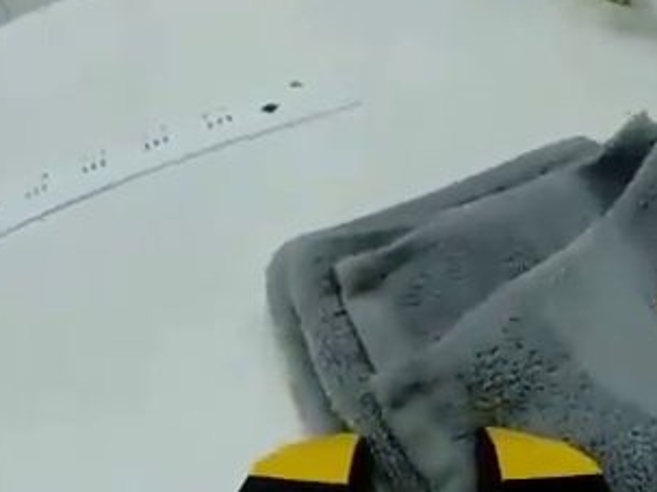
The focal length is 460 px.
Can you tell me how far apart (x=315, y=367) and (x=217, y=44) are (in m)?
0.336

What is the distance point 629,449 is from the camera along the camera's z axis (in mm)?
98

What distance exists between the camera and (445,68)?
1.047 ft

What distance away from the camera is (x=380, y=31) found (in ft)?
1.231

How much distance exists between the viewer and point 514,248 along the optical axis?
153 mm

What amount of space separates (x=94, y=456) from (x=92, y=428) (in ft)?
0.037

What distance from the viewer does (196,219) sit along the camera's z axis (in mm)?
220

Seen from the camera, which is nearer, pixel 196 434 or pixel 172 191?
pixel 196 434

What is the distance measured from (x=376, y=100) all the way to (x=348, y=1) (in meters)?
0.229

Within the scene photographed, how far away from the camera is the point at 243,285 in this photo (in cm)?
19.0

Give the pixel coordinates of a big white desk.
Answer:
(46, 350)

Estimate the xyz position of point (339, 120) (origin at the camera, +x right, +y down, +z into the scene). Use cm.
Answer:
(0.5, -7.5, 27.2)

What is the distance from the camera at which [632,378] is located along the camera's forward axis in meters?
0.113

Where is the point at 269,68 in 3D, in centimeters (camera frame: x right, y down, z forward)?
(-4.9, -13.2, 33.0)

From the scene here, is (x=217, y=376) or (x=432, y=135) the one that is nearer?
(x=217, y=376)

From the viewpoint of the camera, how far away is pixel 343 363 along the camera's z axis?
0.131 m

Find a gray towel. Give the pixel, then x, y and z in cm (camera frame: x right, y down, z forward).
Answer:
(564, 328), at (7.1, 2.6, 12.6)

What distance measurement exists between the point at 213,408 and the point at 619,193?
17.5 centimetres

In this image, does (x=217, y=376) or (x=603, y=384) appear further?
(x=217, y=376)
